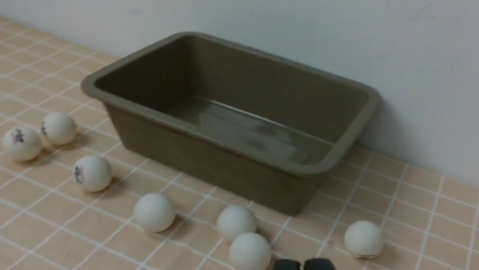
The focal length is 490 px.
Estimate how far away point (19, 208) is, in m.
0.51
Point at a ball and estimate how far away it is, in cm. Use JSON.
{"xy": [91, 168], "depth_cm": 52.1}
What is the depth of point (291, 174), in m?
0.49
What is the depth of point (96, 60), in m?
0.80
